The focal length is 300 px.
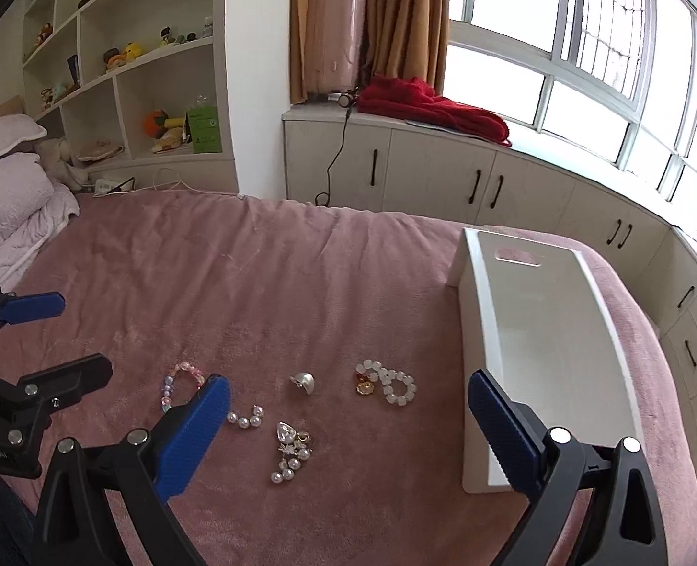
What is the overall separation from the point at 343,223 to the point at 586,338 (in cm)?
42.0

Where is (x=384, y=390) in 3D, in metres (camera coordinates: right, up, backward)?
(0.039, -0.115, -0.299)

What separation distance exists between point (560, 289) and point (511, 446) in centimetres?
36.5

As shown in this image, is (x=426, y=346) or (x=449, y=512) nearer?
(x=449, y=512)

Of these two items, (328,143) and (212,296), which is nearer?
(212,296)

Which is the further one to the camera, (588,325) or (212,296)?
(212,296)

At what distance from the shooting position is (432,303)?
38.3 cm

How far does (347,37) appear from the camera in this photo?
77.5cm

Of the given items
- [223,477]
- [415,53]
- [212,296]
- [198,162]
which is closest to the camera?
[223,477]

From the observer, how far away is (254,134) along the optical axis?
0.698 metres

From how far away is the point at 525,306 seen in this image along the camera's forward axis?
37.5 centimetres

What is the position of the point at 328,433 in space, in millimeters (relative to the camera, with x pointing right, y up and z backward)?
(-20, -150, -268)

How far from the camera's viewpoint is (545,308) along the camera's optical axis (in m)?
0.364

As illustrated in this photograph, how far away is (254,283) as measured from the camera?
40.7 centimetres

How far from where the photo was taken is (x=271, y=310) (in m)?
0.374

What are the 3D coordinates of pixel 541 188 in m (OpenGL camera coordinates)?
(0.682, 0.338, -0.843)

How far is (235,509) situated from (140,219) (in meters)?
0.598

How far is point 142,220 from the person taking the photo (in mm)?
520

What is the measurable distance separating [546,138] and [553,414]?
142.2 centimetres

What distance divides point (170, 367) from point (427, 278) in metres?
0.366

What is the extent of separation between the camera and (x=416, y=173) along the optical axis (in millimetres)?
918

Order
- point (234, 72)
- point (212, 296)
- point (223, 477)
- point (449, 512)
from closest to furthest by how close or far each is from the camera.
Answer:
1. point (449, 512)
2. point (223, 477)
3. point (212, 296)
4. point (234, 72)

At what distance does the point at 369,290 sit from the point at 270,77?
718 mm
